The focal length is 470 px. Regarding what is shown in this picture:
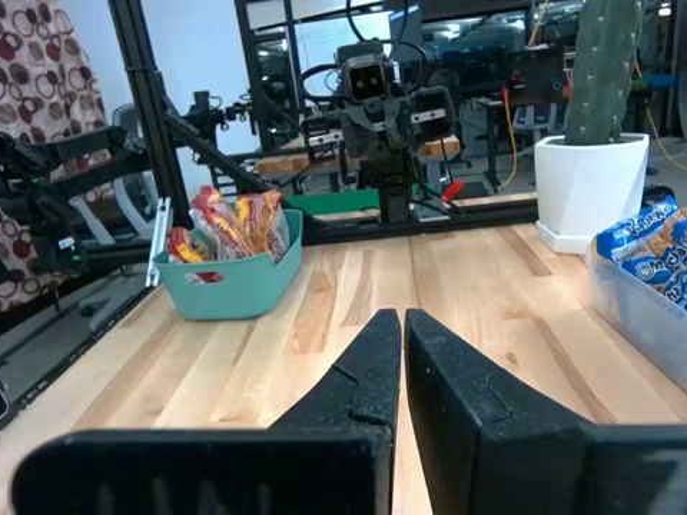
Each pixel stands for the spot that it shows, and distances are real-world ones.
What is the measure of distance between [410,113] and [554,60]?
3400mm

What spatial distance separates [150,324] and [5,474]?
24.0cm

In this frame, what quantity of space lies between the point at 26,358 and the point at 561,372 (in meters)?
3.07

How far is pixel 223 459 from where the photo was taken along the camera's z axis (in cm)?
3.4

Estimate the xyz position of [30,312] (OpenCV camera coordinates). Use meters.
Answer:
(-2.177, 0.386, 3.351)

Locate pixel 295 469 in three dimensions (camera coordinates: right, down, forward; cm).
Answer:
(-0.3, 1.6, 3.4)

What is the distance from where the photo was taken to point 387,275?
0.61 metres

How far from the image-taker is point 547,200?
0.61 metres

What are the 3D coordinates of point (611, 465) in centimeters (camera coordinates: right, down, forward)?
(2.0, 1.6, 3.3)

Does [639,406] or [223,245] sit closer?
[639,406]

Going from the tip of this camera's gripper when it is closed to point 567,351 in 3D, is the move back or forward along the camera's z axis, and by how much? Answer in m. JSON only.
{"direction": "forward", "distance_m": 0.291}

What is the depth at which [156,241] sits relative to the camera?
0.75 metres

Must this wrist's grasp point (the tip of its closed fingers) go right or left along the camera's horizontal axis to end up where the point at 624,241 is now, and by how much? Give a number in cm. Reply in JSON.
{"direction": "right", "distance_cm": 24.4}

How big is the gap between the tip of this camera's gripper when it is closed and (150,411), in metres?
0.37

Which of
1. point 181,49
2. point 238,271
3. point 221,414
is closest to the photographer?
point 221,414

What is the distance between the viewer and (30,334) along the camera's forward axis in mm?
2999

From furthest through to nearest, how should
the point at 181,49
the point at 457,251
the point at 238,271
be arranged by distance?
the point at 181,49 → the point at 457,251 → the point at 238,271

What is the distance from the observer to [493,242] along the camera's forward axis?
0.67 m

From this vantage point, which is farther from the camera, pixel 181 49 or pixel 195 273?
pixel 181 49

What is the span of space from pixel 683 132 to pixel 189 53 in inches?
169.26

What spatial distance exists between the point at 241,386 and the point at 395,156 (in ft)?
1.42

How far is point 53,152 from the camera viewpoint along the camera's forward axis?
76.5 centimetres

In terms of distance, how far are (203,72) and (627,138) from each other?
10.498 feet

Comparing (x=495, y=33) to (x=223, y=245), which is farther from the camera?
(x=495, y=33)

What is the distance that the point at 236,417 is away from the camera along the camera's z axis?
38.1 centimetres

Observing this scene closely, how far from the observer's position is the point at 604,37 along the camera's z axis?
511mm

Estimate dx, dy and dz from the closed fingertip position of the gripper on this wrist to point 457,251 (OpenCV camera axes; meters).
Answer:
(0.147, -0.028, 0.553)
